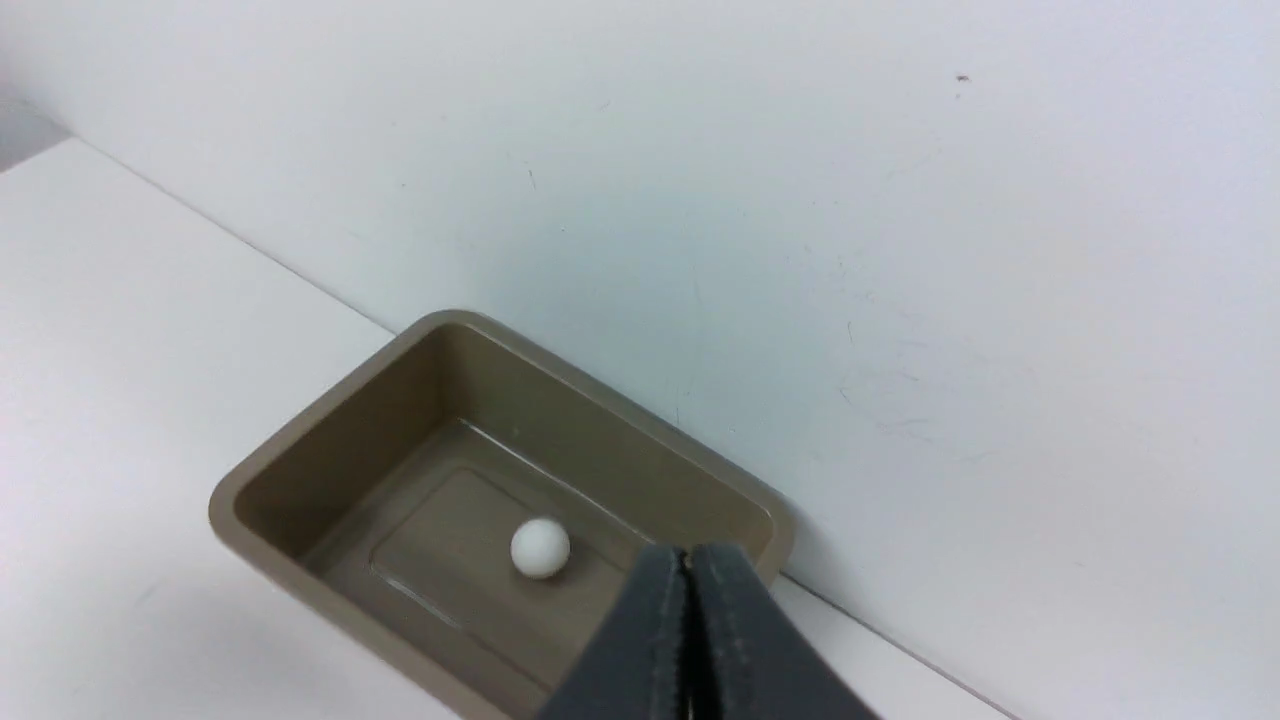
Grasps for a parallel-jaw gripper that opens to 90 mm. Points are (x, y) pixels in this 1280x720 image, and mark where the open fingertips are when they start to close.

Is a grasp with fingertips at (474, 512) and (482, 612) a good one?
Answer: No

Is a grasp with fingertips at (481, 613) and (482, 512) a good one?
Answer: No

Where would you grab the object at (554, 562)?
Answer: [[495, 552], [579, 566]]

